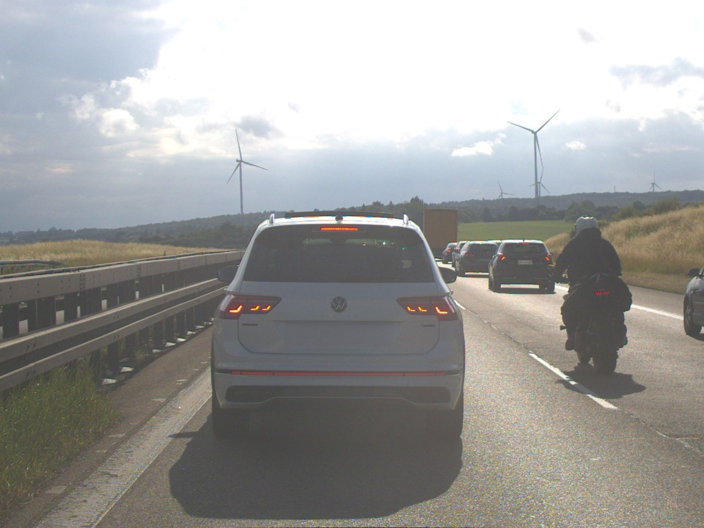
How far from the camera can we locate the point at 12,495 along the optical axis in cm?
837

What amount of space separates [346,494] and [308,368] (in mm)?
889

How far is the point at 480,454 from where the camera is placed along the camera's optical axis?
10434 millimetres

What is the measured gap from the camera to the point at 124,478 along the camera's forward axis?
9465mm

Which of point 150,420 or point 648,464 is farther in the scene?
point 150,420

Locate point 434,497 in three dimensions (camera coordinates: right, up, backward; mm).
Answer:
(483, -1351, -8786)

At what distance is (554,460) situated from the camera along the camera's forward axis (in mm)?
10252

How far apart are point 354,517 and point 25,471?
1.96m

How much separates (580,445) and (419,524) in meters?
3.33

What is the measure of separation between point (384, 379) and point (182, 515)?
2.35m

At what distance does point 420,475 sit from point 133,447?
2340mm

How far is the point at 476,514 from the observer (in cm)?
831

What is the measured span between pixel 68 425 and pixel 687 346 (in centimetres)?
1237

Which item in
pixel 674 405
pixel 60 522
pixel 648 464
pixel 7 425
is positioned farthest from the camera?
pixel 674 405

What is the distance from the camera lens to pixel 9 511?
807cm

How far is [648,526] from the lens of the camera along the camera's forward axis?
796cm

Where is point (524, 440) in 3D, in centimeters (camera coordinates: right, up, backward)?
(128, -130, -1118)

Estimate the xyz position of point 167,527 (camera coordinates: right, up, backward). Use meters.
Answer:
(-0.95, -1.35, -7.82)

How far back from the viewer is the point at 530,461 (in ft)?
33.8

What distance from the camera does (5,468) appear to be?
8486 millimetres

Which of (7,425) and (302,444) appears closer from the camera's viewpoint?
(7,425)

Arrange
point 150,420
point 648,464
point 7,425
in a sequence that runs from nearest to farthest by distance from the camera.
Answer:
1. point 7,425
2. point 648,464
3. point 150,420

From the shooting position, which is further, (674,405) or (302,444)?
(674,405)
